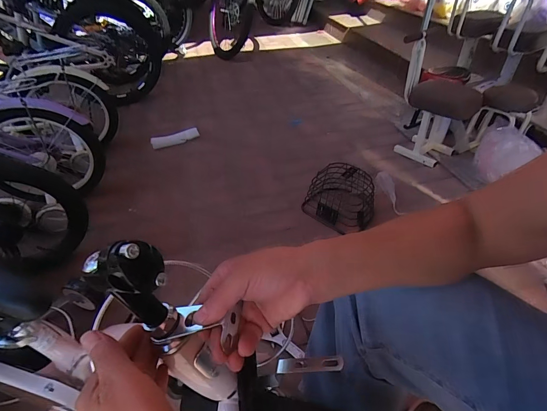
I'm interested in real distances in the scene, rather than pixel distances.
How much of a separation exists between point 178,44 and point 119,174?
5.576ft

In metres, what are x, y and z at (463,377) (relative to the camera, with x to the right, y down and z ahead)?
(0.208, 0.188, 0.337)

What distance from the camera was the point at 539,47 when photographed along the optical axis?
123.7 cm

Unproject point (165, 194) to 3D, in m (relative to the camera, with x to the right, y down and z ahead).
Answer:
(-0.428, -0.042, 1.218)

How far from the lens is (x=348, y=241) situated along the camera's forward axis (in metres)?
0.312

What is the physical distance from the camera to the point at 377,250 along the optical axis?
1.009 feet

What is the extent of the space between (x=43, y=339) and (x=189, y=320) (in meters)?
0.335

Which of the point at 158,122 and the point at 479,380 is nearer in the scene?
the point at 479,380

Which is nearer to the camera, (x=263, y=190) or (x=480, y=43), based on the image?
(x=263, y=190)

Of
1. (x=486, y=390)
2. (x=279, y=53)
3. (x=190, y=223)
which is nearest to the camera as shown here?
(x=486, y=390)

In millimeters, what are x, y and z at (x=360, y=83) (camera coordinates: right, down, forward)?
(560, -784, 1994)

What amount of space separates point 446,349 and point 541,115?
132.1 centimetres

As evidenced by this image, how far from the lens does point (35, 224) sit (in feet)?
3.223

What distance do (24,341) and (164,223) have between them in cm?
69.9

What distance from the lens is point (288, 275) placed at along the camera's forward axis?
273 millimetres

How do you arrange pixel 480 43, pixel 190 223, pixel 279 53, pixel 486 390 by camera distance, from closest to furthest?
pixel 486 390 < pixel 190 223 < pixel 480 43 < pixel 279 53

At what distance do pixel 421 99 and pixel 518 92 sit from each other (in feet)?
1.128

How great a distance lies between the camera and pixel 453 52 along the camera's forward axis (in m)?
1.515

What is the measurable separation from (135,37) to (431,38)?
172.7 cm

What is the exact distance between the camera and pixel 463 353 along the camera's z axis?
1.097 ft

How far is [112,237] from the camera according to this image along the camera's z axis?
1042 mm

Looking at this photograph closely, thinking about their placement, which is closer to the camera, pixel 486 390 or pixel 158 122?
pixel 486 390

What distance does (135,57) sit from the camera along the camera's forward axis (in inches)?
87.43
